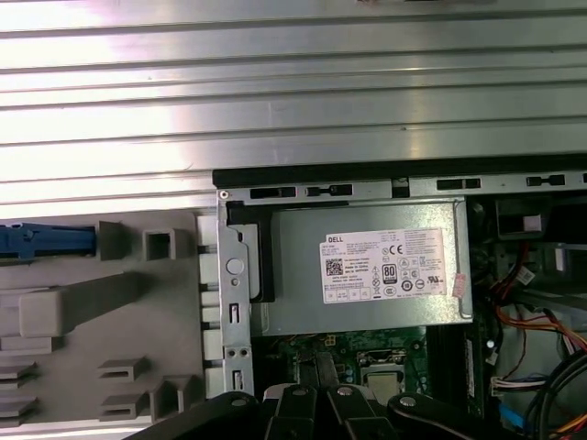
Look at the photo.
What's the difference between how far the spot at column 166, row 142 is and how far the spot at column 287, row 291 is from the camera? A rough figure will do. Reply in plain English.

Depth-wise, the spot at column 166, row 142 exceeds the spot at column 287, row 291 by 16 cm.

How far off is the spot at column 141, row 25 from the spot at column 355, row 351? A rough figure will do. Reply in plain English.

Between the spot at column 355, row 351 and the spot at column 141, row 25, the distance is 41 cm.

The spot at column 355, row 351 vs the spot at column 255, row 183: is the first one nearer the camera? Answer yes or no.

No.

